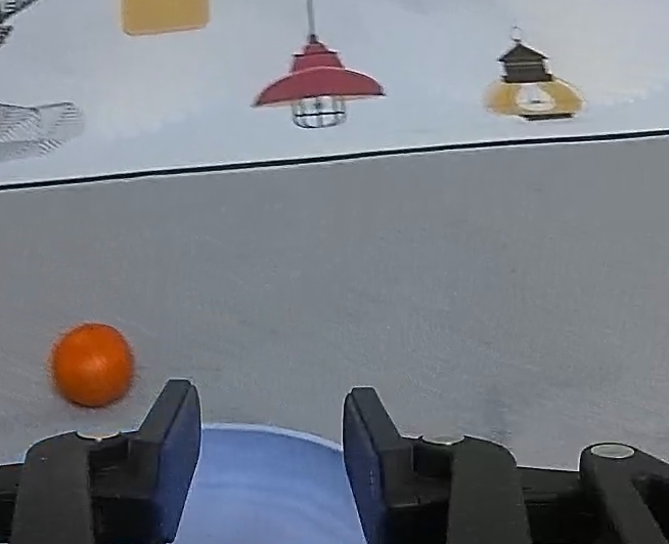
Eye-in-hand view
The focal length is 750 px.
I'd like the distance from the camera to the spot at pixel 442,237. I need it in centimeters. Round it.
~38 centimeters
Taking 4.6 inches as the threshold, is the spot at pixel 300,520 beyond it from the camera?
Yes
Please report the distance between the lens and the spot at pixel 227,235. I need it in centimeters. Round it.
~40 centimeters
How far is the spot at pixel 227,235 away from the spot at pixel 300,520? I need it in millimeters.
~176 millimeters
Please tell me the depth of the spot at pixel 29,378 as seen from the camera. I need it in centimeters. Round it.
~33 centimeters
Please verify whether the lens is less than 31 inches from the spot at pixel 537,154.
Yes
